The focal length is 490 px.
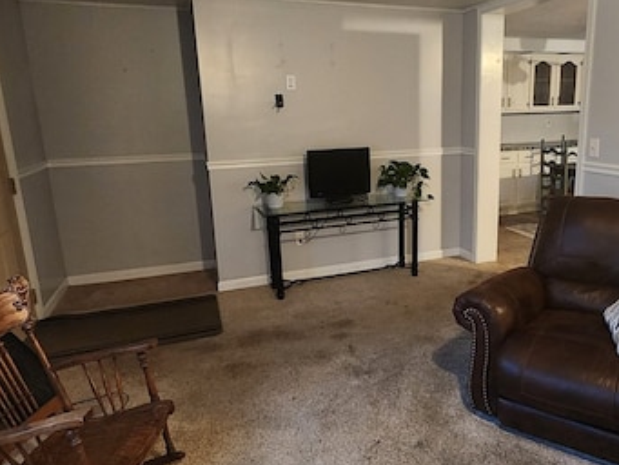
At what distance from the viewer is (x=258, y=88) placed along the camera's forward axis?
151 inches

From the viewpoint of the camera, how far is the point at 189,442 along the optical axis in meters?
2.22

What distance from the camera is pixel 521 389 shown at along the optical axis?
184 cm

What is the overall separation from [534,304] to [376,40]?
2634mm

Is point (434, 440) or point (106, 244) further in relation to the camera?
point (106, 244)

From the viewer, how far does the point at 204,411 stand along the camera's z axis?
244 cm

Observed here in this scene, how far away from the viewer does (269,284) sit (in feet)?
13.6

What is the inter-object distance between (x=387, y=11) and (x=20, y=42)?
106 inches

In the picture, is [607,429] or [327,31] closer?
[607,429]

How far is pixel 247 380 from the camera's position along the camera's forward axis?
2683 millimetres

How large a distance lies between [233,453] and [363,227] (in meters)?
2.50

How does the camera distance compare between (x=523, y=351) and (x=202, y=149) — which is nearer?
(x=523, y=351)

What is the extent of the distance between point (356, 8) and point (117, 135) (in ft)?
7.18

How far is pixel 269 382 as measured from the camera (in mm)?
2646

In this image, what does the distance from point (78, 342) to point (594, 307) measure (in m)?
3.02

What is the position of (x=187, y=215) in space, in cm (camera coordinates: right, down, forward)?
(-103, -15, 458)

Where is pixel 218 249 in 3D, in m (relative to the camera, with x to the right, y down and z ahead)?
(-0.68, 0.13, 4.03)

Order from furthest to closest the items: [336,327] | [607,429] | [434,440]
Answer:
1. [336,327]
2. [434,440]
3. [607,429]

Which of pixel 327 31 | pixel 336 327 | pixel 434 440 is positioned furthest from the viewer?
pixel 327 31

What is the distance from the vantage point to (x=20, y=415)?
6.20 ft

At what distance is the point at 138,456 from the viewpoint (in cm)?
166

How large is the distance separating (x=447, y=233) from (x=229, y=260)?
6.48 ft

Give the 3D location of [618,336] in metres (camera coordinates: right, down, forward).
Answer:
(1.22, 0.41, 1.76)
